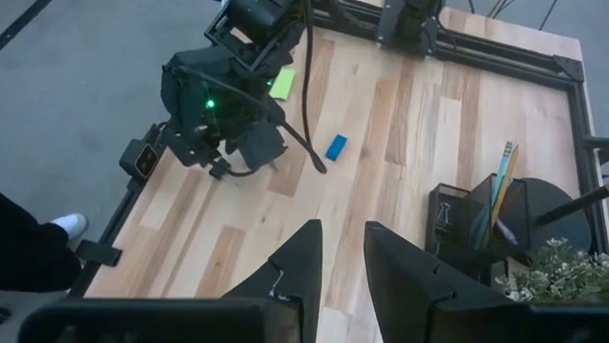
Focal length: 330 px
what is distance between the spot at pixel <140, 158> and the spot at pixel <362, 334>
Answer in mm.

That's roughly 409 mm.

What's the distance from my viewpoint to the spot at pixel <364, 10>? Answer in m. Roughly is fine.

The camera is 0.74 m from the spot at pixel <364, 10>.

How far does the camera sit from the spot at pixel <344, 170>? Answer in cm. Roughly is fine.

It's 56 cm away.

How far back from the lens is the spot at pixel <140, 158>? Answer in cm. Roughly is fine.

Looks like 49 cm.

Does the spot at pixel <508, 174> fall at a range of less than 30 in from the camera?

Yes

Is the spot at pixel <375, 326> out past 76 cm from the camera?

No

